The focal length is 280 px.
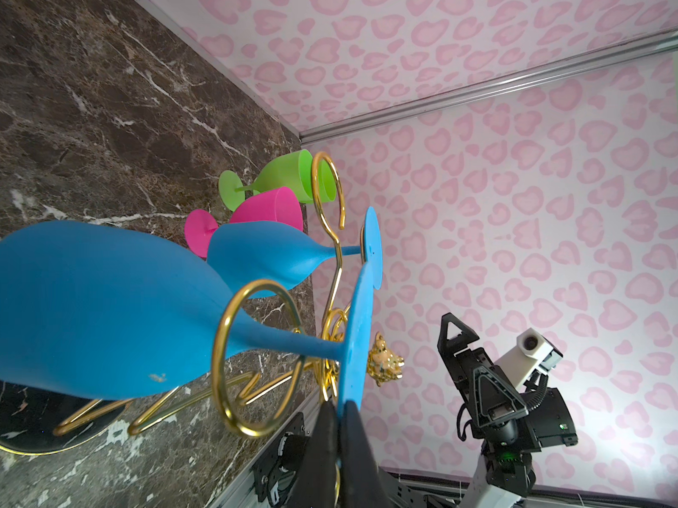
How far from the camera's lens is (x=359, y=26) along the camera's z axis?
1.778 ft

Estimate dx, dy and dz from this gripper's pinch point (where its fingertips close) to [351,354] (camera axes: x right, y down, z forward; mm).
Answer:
(6, -19, 3)

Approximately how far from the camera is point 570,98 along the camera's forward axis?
730 millimetres

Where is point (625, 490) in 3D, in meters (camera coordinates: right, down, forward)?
(0.700, 0.541, 0.701)

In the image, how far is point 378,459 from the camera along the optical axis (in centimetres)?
89.3

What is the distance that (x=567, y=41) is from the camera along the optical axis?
65.0cm

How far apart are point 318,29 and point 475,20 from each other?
1.018ft

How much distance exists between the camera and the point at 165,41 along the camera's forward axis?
437mm

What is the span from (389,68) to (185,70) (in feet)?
1.451

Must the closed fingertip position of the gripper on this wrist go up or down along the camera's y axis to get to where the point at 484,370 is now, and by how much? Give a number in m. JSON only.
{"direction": "down", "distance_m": 0.084}

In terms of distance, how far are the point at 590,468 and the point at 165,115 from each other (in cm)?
117.9

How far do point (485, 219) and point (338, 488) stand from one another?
0.851 meters

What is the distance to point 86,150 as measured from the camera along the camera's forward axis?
12.63 inches

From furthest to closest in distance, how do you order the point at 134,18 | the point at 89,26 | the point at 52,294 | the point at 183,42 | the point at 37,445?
the point at 183,42 → the point at 134,18 → the point at 89,26 → the point at 37,445 → the point at 52,294

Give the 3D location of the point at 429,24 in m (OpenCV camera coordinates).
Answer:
(0.179, -0.421, 0.561)

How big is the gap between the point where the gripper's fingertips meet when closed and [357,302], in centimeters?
3.7

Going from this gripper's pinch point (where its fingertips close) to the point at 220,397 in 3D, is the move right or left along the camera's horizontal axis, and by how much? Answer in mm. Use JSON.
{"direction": "left", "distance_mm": 38}

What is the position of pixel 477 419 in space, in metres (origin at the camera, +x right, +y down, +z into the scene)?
(0.176, 0.197, 0.363)

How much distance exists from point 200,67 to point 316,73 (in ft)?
0.857

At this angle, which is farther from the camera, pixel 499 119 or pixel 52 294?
pixel 499 119

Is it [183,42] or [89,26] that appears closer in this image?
[89,26]

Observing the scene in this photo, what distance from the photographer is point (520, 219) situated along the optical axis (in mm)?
777

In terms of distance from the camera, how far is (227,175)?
0.542m

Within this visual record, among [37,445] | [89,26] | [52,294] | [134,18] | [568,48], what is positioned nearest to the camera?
[52,294]

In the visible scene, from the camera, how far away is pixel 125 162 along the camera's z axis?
36.3 centimetres

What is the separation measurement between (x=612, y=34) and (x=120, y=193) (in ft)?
3.320

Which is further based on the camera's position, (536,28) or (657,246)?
(657,246)
